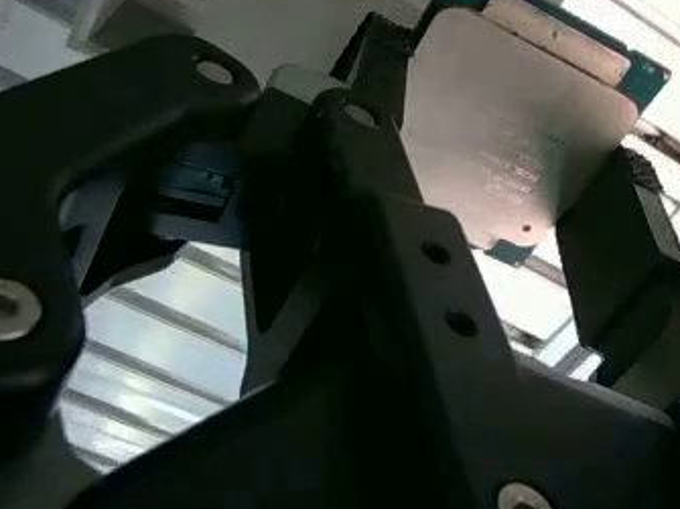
what is distance between the spot at 666,19 and the spot at 398,317
[a] 7.1cm [b] 46.7cm [c] 13.3cm [d] 24.9cm
[d]
Between the spot at 96,333 and the spot at 557,106, what's closest to the camera?
[a] the spot at 96,333 [b] the spot at 557,106
[b]
As seen in the photo, which lies farther from the camera: the spot at 581,422 or the spot at 504,43?
[a] the spot at 504,43 [b] the spot at 581,422
[a]
Estimate how far from the lens the spot at 409,65 is.
[a] 6.4cm [b] 3.0cm [c] 29.7cm [d] 13.8cm
[d]
What's the length of the vector from the spot at 96,333 to the spot at 557,106?
[a] 22.2cm [b] 15.7cm [c] 11.1cm [d] 31.5cm
[d]
Depth to the spot at 398,317, please.
[a] 3.9cm [b] 1.9cm [c] 7.9cm [d] 0.9cm
[c]
